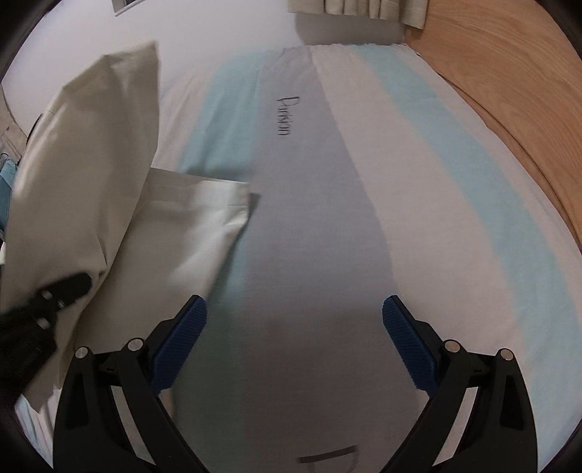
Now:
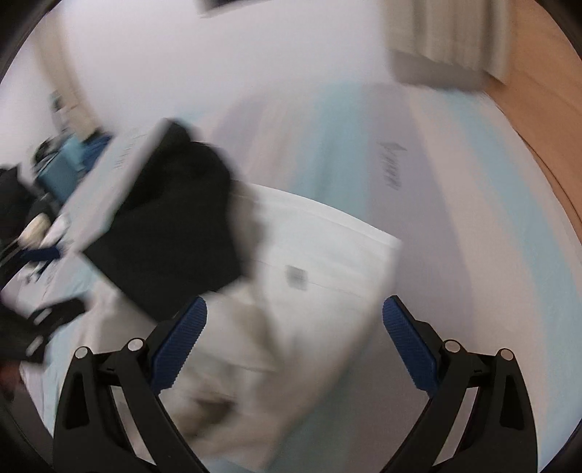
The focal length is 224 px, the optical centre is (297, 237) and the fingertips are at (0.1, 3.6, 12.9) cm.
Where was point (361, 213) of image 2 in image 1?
[246, 165]
